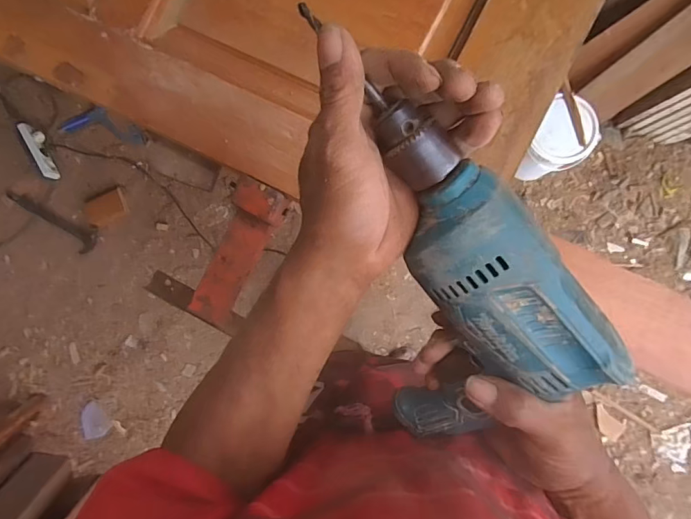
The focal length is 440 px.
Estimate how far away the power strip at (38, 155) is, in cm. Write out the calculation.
Opposite edges: (24, 123), (54, 181)
Physical size across the view ~ 20.3 cm
Size in the image = sqrt((54 - 24)**2 + (181 - 123)**2) = 65 px
Depth = focal length * physical size / size in the image = 440 * 20.3 / 65 = 137.4 cm
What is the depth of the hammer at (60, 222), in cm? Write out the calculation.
Opposite edges: (6, 194), (98, 240)
Physical size across the view ~ 32.3 cm
Size in the image = sqrt((98 - 6)**2 + (240 - 194)**2) = 103 px
Depth = focal length * physical size / size in the image = 440 * 32.3 / 103 = 138.0 cm
